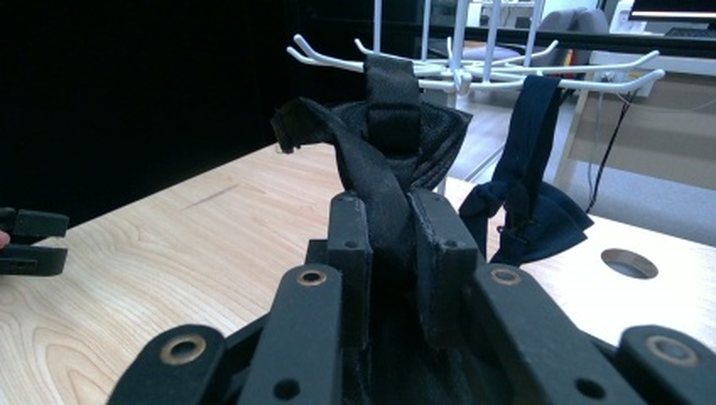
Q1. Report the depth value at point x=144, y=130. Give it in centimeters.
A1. I'd estimate 111.6 cm.

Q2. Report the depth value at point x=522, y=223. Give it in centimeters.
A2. I'd estimate 22.4 cm.

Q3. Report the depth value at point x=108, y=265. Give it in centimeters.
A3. I'd estimate 37.8 cm.

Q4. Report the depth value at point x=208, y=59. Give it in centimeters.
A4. I'd estimate 121.6 cm.

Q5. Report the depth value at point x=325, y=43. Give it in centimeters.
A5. I'd estimate 140.1 cm.

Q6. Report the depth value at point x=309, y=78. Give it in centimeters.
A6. I'd estimate 146.8 cm.

